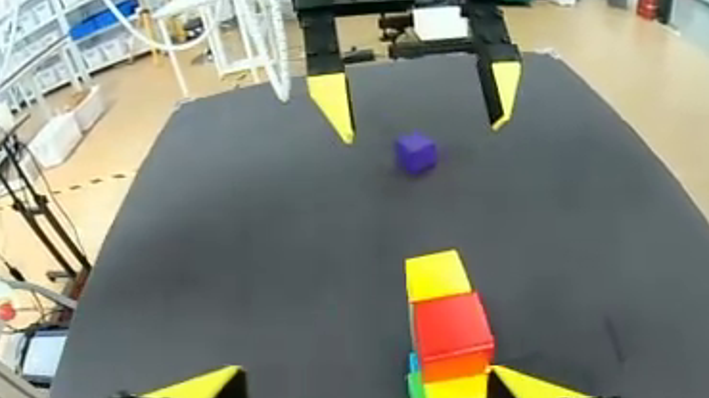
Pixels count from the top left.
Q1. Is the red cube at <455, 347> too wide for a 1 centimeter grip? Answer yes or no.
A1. yes

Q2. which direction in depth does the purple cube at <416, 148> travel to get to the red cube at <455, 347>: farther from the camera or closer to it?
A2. closer

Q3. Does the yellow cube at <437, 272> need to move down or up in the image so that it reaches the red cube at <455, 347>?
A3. down

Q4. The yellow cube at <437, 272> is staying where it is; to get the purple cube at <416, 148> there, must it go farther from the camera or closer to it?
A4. closer

